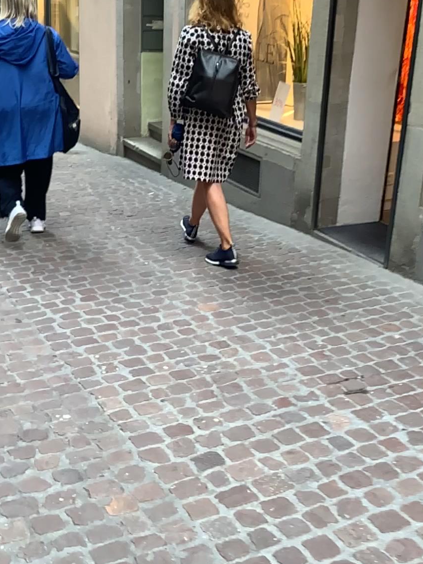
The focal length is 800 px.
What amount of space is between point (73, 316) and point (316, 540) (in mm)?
1950

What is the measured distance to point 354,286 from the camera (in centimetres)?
427

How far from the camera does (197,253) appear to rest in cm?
481

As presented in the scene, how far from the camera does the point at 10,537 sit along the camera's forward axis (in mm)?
2261

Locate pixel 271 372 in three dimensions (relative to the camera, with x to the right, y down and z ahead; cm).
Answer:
(25, 37, 329)

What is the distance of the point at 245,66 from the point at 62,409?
7.45 feet

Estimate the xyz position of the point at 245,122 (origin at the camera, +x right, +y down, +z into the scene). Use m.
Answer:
(0.20, -0.92, 4.54)

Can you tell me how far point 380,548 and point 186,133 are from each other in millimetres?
2781

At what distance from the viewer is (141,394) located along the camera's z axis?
310cm

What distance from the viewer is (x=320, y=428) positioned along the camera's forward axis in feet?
9.37

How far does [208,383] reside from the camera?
126 inches

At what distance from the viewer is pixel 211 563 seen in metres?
2.17

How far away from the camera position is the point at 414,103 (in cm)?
414

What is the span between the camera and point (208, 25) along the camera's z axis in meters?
4.28

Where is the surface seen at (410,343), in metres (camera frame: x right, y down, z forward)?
(0.89, 0.27, 3.57)
